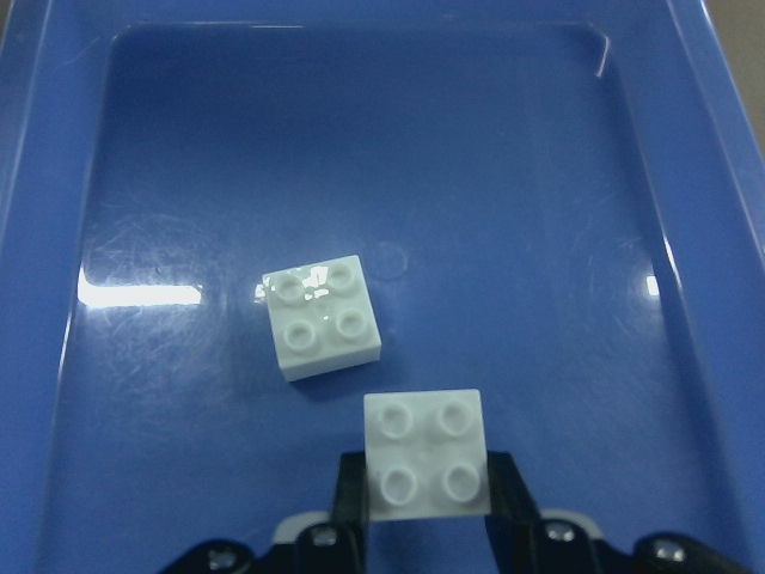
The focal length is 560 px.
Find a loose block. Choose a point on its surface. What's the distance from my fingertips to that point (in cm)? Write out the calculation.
Where the fingertips would meet: pixel (425, 487), depth ≈ 16.0 cm
Loose block: pixel (322, 315), depth ≈ 17.6 cm
Ahead = object depth - fingertip depth = 17.6 - 16.0 = 1.6 cm
Right of the fingertips ≈ -3.2 cm
Down from the fingertips ≈ -4.9 cm
Straight-line distance = √(ahead² + right² + down²) = √(1.6² + (-3.2)² + (-4.9)²) = 6.1 cm
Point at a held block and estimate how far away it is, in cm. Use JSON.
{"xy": [427, 455], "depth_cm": 14.7}
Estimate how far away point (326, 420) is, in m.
0.183
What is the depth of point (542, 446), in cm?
18.4
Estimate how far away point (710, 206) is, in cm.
19.4
